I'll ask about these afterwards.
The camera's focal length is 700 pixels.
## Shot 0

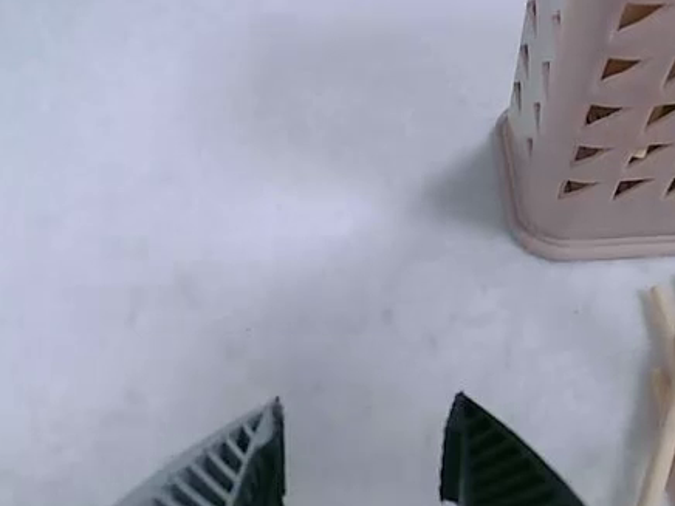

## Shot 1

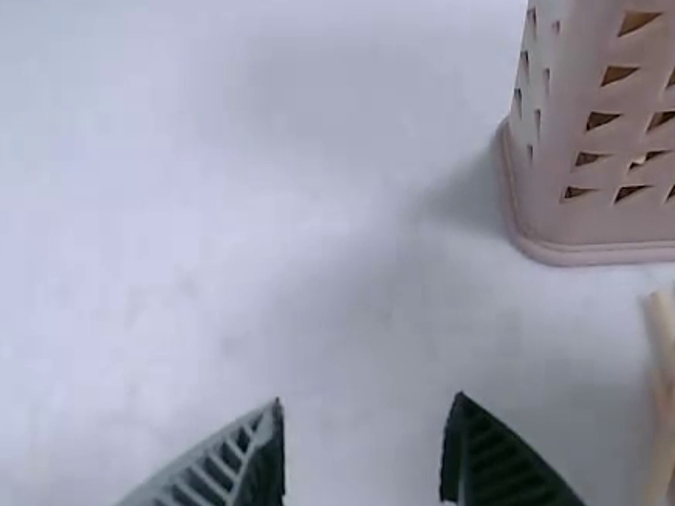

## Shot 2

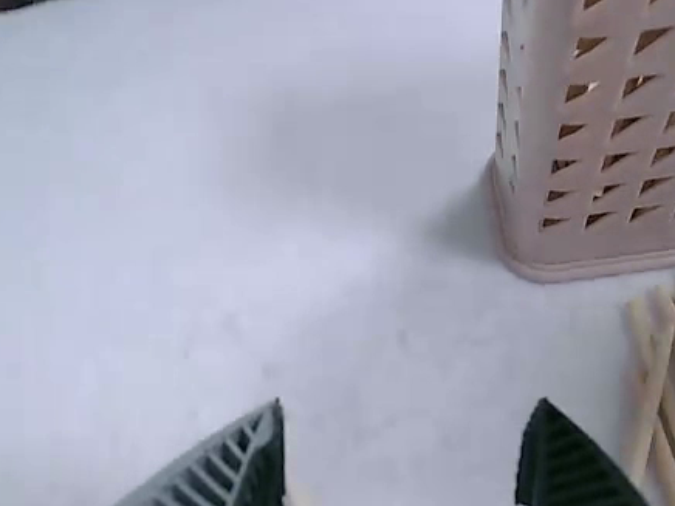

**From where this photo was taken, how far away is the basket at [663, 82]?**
0.229m

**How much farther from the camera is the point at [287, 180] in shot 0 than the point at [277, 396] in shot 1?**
0.055m

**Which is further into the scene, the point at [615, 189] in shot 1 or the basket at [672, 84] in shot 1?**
the point at [615, 189] in shot 1

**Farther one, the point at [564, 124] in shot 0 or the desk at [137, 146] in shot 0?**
the desk at [137, 146] in shot 0

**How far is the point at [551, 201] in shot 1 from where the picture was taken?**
0.251m

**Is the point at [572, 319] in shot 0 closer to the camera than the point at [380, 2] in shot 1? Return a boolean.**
true

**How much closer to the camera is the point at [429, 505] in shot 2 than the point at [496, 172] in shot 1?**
0.041m

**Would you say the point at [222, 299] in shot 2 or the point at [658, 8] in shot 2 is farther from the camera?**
the point at [222, 299] in shot 2

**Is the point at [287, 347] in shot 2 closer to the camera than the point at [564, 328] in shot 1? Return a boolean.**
false

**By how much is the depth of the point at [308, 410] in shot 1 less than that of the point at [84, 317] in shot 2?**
0.084m

